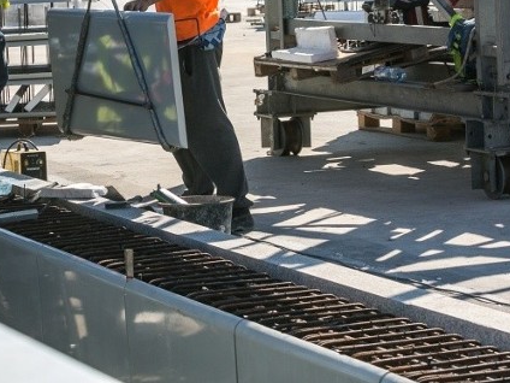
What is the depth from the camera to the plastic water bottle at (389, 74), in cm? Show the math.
Edges: (372, 71), (407, 75)
Real size parallel to the image plane ~ 26.2 cm
Size in pixels = sqrt((407 - 372)**2 + (75 - 71)**2) = 35 px
Focal length ~ 1490 px
Distance from the camera = focal length * real size / size in pixels = 1490 * 26.2 / 35 = 1115.4 cm
